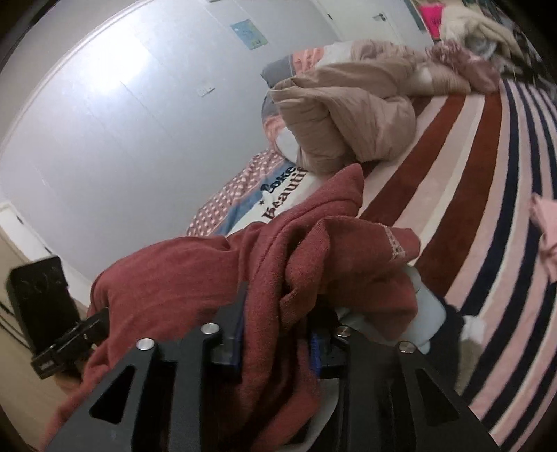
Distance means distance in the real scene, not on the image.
The vector from point (295,372) to point (292,113) has a length of seventeen inches.
Relative to the camera, point (264,144) is deeper than point (295,372) by seventy-six inches.
distance from point (225,77) to point (282,287) is roughly eighty-seven inches
Straight-line distance, point (264,144) to point (312,70): sixty-eight inches.
Along the camera's viewing axis, point (292,113) is fifteen inches out.
From where the picture was taken, point (282,287) is about four inches away.
